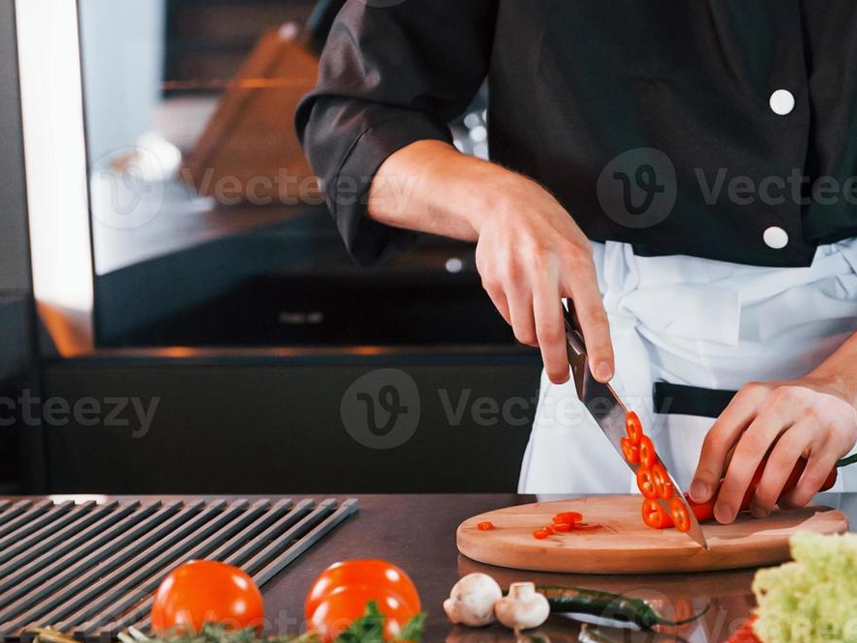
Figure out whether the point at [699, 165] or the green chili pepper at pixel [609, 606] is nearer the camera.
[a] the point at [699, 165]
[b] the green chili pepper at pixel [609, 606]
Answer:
b
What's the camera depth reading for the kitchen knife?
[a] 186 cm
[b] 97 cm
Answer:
a
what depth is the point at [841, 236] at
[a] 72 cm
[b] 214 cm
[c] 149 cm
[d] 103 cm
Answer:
b
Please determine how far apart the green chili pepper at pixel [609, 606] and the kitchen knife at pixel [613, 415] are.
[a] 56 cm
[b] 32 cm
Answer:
b
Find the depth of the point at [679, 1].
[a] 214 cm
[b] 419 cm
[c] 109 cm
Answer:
a
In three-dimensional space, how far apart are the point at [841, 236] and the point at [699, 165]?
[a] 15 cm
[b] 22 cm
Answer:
a
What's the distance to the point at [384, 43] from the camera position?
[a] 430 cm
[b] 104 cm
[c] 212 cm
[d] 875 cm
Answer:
c
